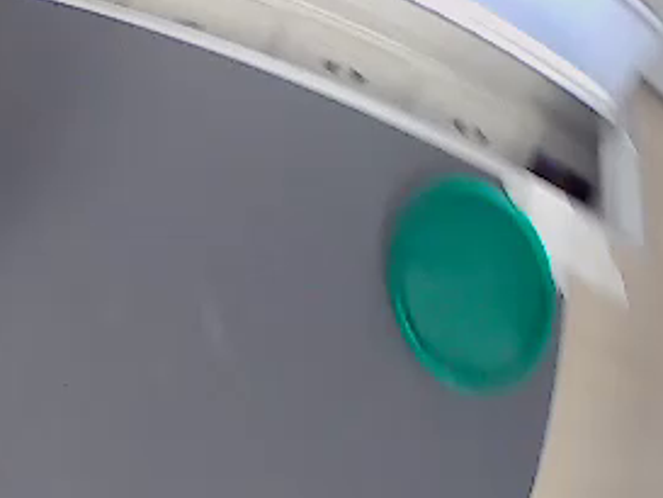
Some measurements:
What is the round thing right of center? A green plate or lid
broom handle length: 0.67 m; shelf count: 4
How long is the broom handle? 0.67 m
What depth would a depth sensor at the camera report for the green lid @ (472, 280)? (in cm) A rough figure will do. That's 28 cm.
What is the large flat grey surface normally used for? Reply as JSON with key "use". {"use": "setting things on"}
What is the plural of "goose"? Geese
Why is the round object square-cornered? It isn't; it has a curved edge.
